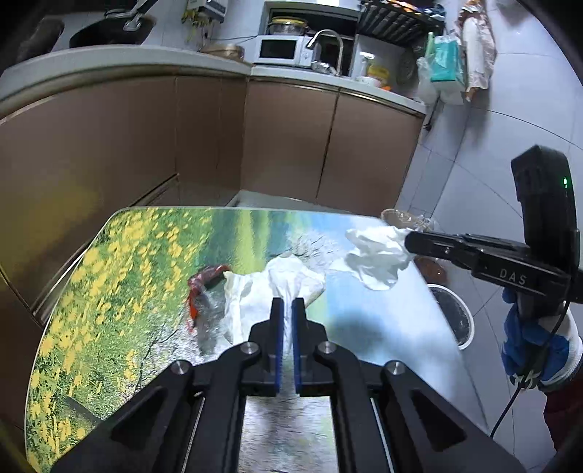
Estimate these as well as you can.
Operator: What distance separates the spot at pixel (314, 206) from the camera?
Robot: 1.284 m.
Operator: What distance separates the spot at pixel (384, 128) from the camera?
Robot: 0.937 m.
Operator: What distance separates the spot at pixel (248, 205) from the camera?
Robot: 1.351 m.
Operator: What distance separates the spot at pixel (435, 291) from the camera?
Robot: 0.616 m.
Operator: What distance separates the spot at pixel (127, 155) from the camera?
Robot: 0.382 m.
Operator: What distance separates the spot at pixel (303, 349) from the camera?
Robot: 0.080 m.
